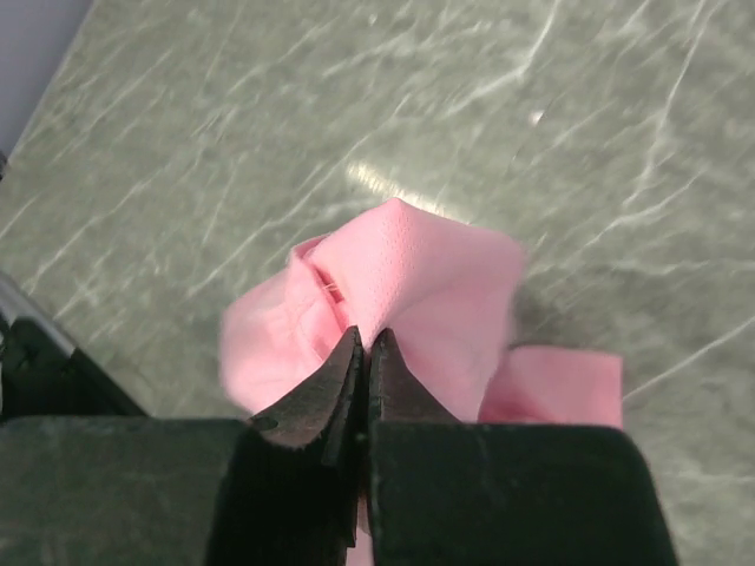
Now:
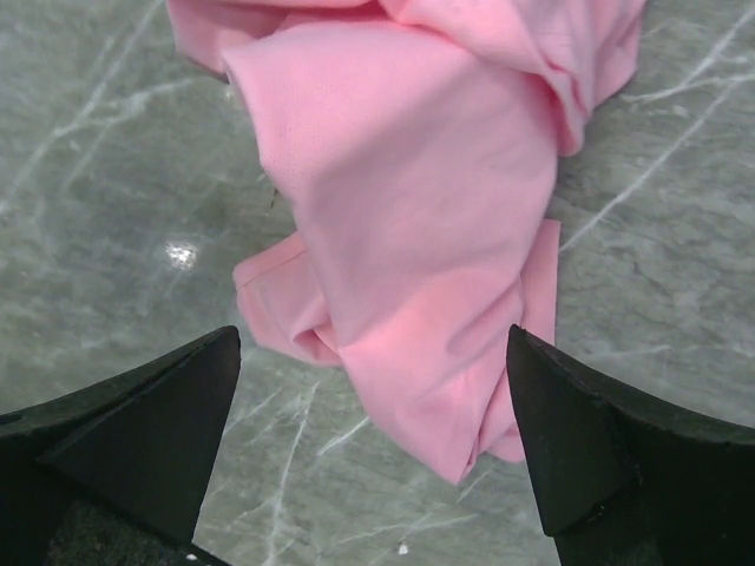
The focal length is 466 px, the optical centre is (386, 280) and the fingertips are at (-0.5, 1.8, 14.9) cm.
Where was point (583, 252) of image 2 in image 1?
[678, 384]
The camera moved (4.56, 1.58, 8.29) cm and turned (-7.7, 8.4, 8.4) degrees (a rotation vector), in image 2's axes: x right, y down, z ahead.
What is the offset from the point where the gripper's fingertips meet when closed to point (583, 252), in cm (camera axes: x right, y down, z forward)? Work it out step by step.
In image 1: (678, 384)
Lens distortion: small
Corrected for the turn = (678, 384) rotated by (7.7, -8.4, -8.4) degrees = (593, 280)
Disparity in y = 280 − 252 = 28 px
Pixels from centre = 280 − 280 = 0 px
Depth = (focal length × move down − pixels from centre × move ahead) / disparity = (466 × 1.58 − 0 × 8.29) / 28 = (736.28 − 0) / 28 = 736.28 / 28 = 26.3 cm
Right of the camera = (x − centre x) × depth / focal length = (583 − 386) × 26.3 / 466 = 11.1 cm
Down from the camera = (y − centre y) × depth / focal length = (252 − 280) × 26.3 / 466 = -1.6 cm
From the fingertips = (right, down, depth) − fingertips = (11.1, -1.6, 26.3) − (-0.5, 1.8, 14.9) = (11.6, -3.4, 11.4) cm
Between the fingers? no
